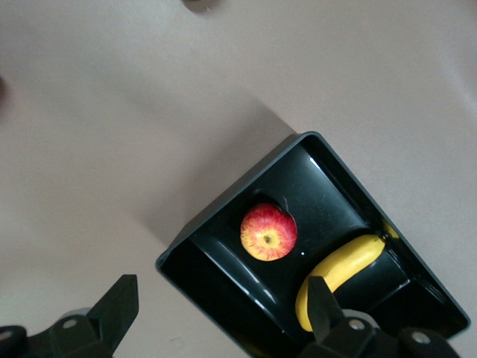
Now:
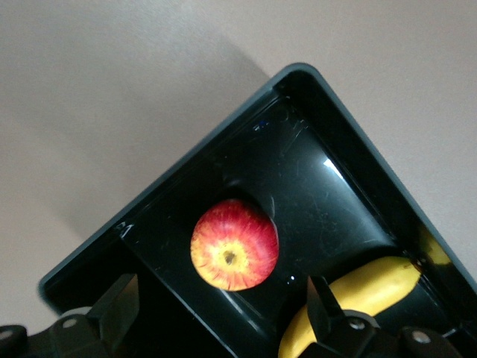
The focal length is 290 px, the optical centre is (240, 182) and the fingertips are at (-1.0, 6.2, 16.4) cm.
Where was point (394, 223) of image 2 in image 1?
[367, 213]
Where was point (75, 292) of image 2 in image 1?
[172, 267]
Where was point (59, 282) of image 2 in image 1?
[164, 261]
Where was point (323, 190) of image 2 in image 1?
[321, 193]
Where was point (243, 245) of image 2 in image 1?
[276, 231]
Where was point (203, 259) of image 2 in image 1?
[252, 241]
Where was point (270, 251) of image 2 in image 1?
[293, 234]
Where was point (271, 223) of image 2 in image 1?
[291, 217]
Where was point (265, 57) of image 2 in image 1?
[282, 109]
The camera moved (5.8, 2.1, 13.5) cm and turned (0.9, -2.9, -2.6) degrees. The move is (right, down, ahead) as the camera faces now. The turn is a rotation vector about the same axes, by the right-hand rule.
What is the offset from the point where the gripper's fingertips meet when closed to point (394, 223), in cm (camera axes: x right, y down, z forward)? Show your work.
Match in image 1: (367, 213)
Lens distortion: small, but there's too little parallax to triangulate reliably
Estimated depth ≈ 25.0 cm
Right of the camera = (x - centre x) · depth / focal length = (394 - 240) · 25.0 / 290 = 13.3 cm
Down from the camera = (y - centre y) · depth / focal length = (223 - 182) · 25.0 / 290 = 3.5 cm
From the fingertips = (right, down, depth) - fingertips = (13.3, 3.5, 25.0) - (-1.0, 6.2, 16.4) = (14.3, -2.7, 8.6) cm
Between the fingers? no
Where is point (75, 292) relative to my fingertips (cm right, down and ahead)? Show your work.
Match in image 1: (172, 267)
Lens distortion: small
Corrected for the turn = (172, 267) rotated by (-0.9, 2.9, 2.6) degrees = (183, 268)
Shift in x = 183 - 75 = 108 px
Pixels from centre = 183 - 240 = -57 px
Depth = (focal length · move right - pixels from centre · move ahead) / shift = (290 · 5.8 - (-57) · 13.5) / 108 = (1682 - (-769.5)) / 108 = 2451.5 / 108 = 22.7 cm
Right of the camera ≈ -13.1 cm
Down from the camera ≈ 8.8 cm
From the fingertips = (right, down, depth) - fingertips = (-13.1, 8.8, 22.7) - (-1.0, 6.2, 16.4) = (-12.1, 2.6, 6.3) cm
Between the fingers? no
